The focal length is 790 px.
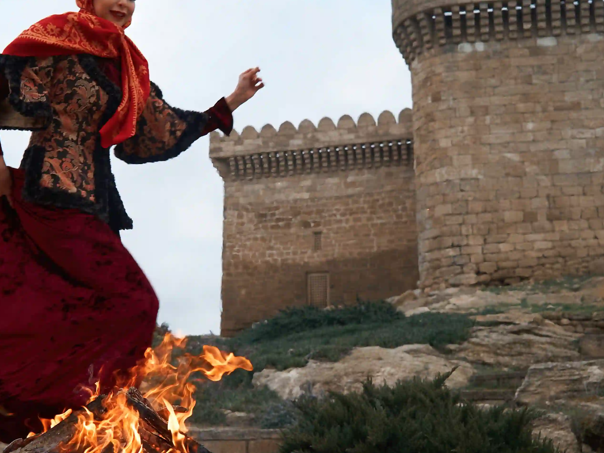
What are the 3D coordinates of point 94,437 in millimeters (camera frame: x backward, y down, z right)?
(-2716, 741, -726)

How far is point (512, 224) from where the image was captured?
17.0m

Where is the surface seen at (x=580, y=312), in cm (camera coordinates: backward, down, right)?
(-1348, 144, 463)

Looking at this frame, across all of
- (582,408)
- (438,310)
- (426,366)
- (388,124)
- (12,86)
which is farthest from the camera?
(388,124)

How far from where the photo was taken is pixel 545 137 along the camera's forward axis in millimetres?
17343

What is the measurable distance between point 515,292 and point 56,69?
45.3ft

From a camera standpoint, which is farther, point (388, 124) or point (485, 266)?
point (388, 124)

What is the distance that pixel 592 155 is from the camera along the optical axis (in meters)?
17.2

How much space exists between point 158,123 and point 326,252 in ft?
65.8

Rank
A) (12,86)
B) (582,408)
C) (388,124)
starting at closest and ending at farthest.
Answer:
(12,86), (582,408), (388,124)

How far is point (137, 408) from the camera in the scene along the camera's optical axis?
289 centimetres

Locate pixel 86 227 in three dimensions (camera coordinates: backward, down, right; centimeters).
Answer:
(-300, 0, -83)

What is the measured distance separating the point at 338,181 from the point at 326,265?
2.55 metres

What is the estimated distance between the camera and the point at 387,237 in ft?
75.5

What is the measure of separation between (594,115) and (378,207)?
7352 millimetres

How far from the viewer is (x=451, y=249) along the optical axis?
55.9ft

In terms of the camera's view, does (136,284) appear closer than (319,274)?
Yes

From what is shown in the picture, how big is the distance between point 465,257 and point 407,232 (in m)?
5.94

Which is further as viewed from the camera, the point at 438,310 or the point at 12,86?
the point at 438,310

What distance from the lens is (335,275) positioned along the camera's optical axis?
23.3m

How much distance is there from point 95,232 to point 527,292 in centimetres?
1373

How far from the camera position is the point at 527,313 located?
13721 millimetres

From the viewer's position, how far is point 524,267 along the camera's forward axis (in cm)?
1668
